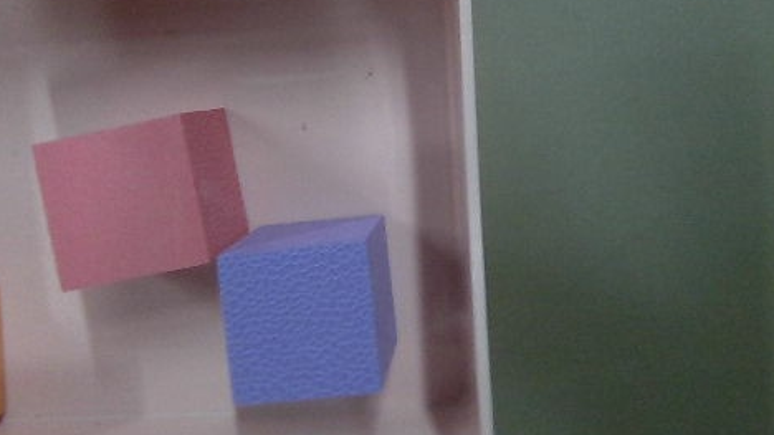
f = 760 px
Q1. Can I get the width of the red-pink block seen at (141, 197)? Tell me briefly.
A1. 81 millimeters

